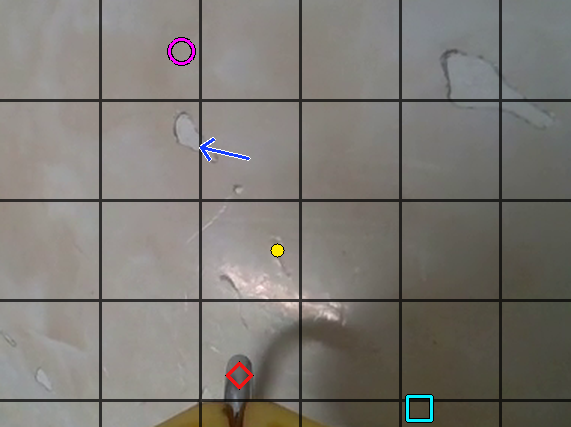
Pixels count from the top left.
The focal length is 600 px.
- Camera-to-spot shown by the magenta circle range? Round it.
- 11 centimeters
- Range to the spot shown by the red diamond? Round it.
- 11 centimeters
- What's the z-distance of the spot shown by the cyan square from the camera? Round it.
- 9 centimeters
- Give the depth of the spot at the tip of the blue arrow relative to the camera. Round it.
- 11 centimeters
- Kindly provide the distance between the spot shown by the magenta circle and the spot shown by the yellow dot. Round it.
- 4 centimeters
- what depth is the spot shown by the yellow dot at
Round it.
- 10 centimeters
